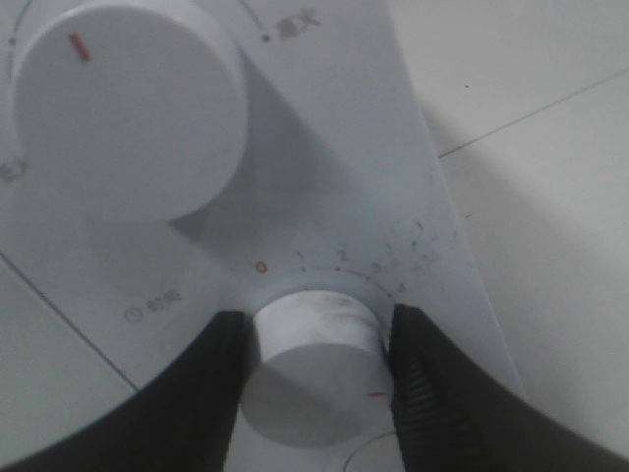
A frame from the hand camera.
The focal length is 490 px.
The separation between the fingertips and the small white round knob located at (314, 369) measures 1.2 cm.
